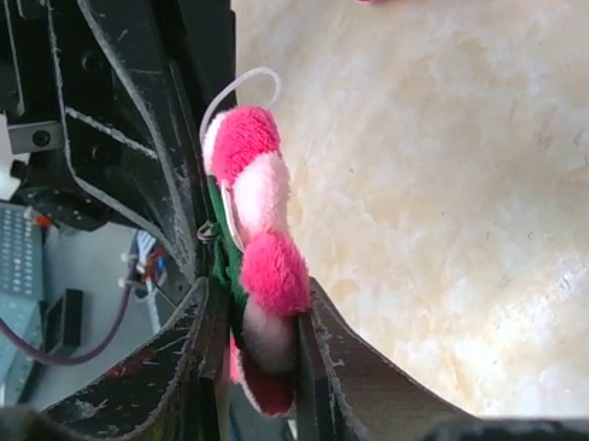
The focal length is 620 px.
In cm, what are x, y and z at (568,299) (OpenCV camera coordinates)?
(11.2, 3.2, 25.4)

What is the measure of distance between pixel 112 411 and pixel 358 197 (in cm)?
31.0

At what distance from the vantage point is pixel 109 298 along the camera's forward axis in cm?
64.3

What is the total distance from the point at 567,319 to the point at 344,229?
153 millimetres

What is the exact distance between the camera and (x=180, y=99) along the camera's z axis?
0.16 m

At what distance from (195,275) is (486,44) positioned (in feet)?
0.77

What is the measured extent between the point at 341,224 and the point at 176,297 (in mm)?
195

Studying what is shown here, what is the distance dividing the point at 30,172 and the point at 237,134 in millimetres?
357

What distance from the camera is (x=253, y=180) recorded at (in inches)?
4.86

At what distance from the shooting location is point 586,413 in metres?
0.24

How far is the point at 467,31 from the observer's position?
33.2 centimetres

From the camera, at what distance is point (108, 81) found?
18.8cm

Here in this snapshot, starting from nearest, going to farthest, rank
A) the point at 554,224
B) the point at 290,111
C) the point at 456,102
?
1. the point at 554,224
2. the point at 456,102
3. the point at 290,111

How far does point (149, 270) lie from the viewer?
0.57 m

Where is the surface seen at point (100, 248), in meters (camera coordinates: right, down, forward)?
(-0.226, 0.033, 0.708)

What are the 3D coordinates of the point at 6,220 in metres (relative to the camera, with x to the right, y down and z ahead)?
(-0.410, 0.000, 0.859)

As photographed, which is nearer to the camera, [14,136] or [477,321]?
[14,136]

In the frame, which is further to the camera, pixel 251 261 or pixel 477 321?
pixel 477 321

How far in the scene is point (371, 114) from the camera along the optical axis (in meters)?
0.38

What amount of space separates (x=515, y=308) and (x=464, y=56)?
0.459 ft

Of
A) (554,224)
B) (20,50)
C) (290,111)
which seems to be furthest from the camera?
(290,111)

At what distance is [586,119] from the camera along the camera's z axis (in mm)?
265

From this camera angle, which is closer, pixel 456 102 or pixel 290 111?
pixel 456 102
